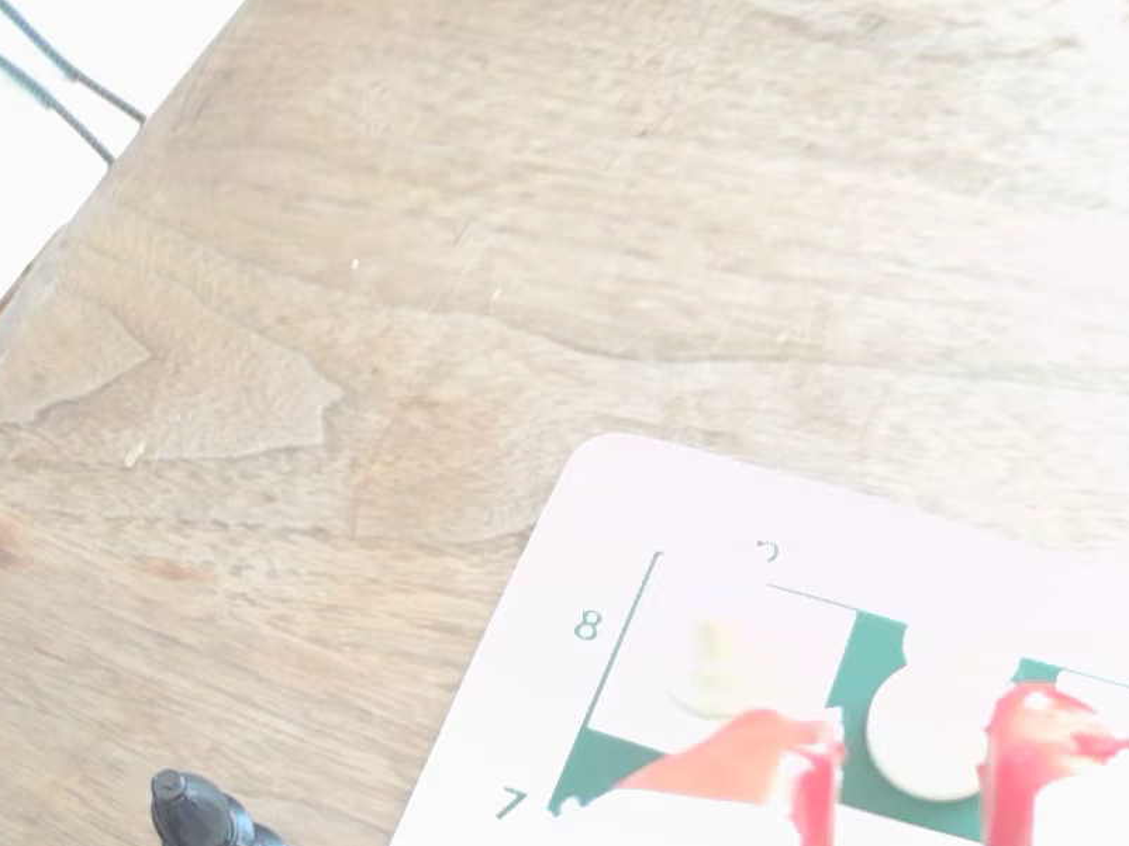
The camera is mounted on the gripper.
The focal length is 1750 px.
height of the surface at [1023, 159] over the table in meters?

About 0.000 meters

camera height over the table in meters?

About 0.270 meters

